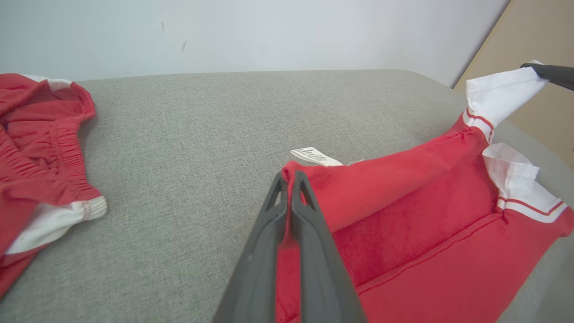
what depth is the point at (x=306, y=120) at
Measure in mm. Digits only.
273

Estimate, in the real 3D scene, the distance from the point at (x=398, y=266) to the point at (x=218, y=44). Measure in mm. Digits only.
489

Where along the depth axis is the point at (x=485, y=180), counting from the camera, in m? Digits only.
0.26

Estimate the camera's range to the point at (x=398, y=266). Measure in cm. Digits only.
17

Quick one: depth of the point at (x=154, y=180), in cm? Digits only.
17

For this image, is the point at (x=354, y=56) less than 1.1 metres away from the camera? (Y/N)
Y

